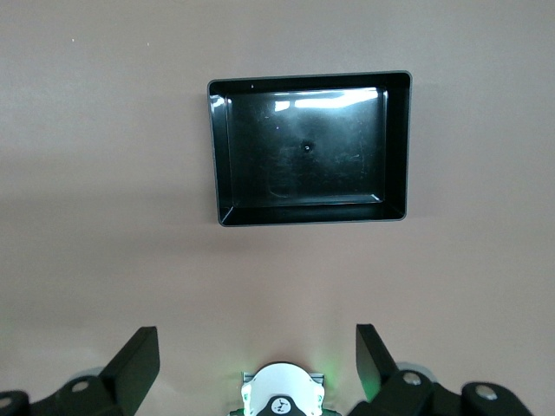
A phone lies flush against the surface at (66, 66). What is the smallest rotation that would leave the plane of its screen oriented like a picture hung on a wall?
90°
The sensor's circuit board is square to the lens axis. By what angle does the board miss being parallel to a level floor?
13°
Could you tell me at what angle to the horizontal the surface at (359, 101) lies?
0°
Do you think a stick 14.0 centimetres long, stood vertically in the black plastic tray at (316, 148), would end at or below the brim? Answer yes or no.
no
